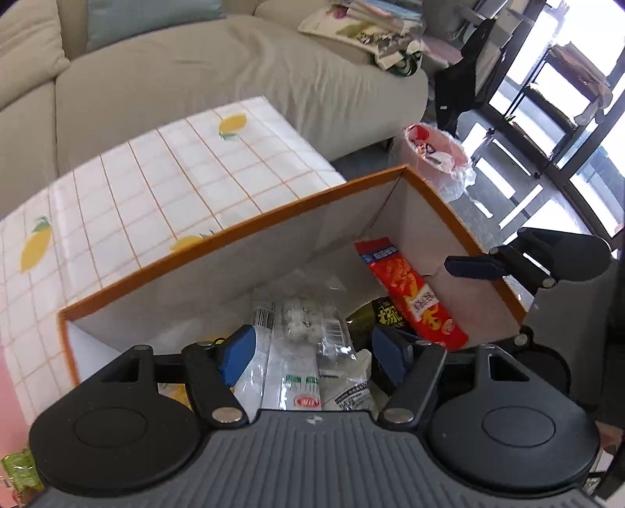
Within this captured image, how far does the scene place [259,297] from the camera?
0.887 feet

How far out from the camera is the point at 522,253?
15.9 cm

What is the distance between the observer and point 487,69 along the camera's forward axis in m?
0.784

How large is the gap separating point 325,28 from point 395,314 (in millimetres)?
869

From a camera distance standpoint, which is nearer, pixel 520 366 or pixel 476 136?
pixel 520 366

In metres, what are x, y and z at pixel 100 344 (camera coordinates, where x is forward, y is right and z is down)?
(0.168, -0.159, 0.061)

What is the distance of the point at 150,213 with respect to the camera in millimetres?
295

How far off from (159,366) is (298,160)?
344 millimetres

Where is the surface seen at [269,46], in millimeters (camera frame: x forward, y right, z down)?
(530, -104, -495)

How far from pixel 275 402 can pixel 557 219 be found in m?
2.093

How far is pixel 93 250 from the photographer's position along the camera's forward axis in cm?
25.6

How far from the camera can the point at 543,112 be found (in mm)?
1179

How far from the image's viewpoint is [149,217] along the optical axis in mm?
291

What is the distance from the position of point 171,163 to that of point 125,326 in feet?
0.799

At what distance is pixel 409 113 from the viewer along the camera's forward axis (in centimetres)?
79.9

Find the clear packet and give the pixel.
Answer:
[309,332]

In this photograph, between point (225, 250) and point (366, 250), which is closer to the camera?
point (225, 250)

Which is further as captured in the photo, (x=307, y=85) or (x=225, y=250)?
(x=307, y=85)
